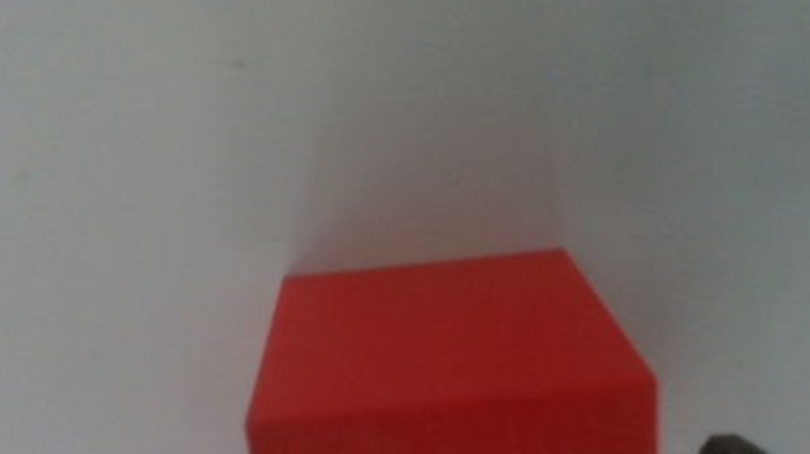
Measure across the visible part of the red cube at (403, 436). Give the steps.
True span ~ 5.2 cm
Edges: (246, 436), (656, 436)
Span in pixels = 656 - 246 = 410 px
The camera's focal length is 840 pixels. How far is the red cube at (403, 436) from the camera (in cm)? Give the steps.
Depth = focal length * true span / span in pixels = 840 * 5.2 / 410 = 10.7 cm
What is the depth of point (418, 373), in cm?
10.6
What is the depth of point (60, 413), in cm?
15.5
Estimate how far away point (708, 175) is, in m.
0.148
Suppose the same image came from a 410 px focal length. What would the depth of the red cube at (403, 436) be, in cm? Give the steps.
Depth = focal length * true span / span in pixels = 410 * 5.2 / 410 = 5.2 cm
